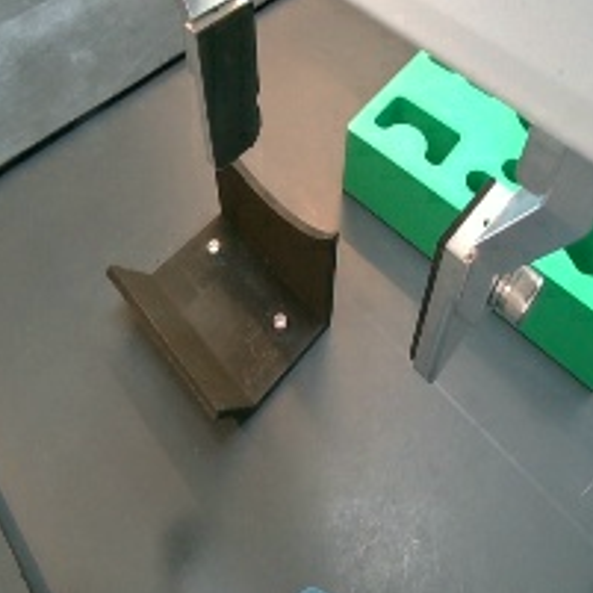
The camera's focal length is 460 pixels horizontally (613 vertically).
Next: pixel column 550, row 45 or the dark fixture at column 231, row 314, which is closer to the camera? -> Pixel column 550, row 45.
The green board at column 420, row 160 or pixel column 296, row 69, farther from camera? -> Pixel column 296, row 69.
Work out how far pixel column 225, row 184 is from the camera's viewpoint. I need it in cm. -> Around 35.3 centimeters.
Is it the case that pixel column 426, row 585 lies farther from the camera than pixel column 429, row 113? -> No.
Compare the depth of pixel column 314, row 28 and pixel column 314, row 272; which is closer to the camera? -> Pixel column 314, row 272.
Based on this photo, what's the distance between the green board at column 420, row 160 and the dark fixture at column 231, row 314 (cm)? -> Around 16.7 centimeters.
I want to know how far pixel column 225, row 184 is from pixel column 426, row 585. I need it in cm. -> Around 24.8 centimeters.
